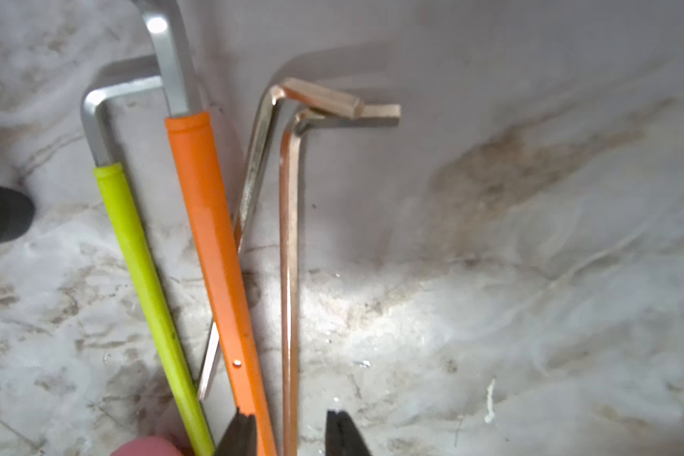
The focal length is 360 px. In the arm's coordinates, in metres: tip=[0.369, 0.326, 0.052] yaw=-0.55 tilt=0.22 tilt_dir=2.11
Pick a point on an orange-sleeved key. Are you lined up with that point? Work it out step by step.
Orange-sleeved key: pixel (190, 134)
Going straight down, the gripper lands at: (314, 344)
Error right in the picture ≈ -0.030 m
Error up in the picture ≈ 0.068 m
Picture right, in the arm's axes = (cos(yaw), sin(yaw)) = (cos(-0.55), sin(-0.55)) = (0.853, -0.523)
Picture up, in the arm's axes = (-sin(yaw), cos(yaw)) = (0.523, 0.853)
Move = error right × picture right + error up × picture up = -0.030 × (0.853, -0.523) + 0.068 × (0.523, 0.853) = (0.010, 0.074) m
New position = tip + move = (0.369, 0.326) + (0.010, 0.074) = (0.379, 0.400) m
Length of the move = √(0.010² + 0.074²) = 0.075 m
Lined up (within 0.02 m)? 0.075 ≥ 0.02, so no
